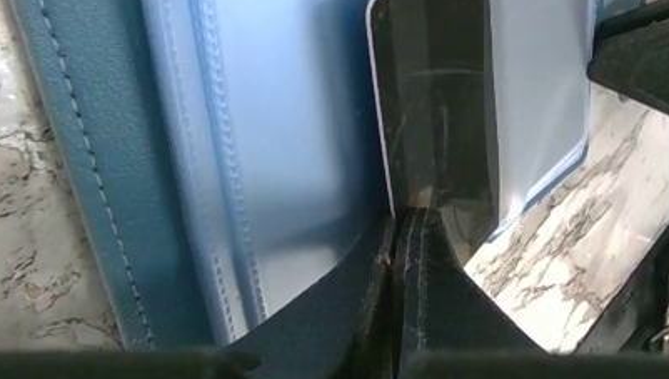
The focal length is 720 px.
1. How much greater is the camera distance to the surface at (513, 32) than to the surface at (506, 319)?
roughly 8.0 cm
2. nearer the camera? the surface at (649, 237) or the surface at (536, 184)
the surface at (536, 184)
3. What's the z-distance of the surface at (132, 176) from the camera?
roughly 11.5 cm
4. I'd like the distance from the camera to the surface at (344, 107).
roughly 14.0 cm
5. how far apart the surface at (506, 319) and the surface at (132, 176)
roughly 6.1 cm
6. Range to the surface at (337, 334)?
roughly 8.5 cm
7. Please compute the straight-line distance between the surface at (344, 107) and the surface at (337, 334).
roughly 6.4 cm
8. Distance between the surface at (513, 32) and the surface at (536, 184) please
roughly 5.2 cm
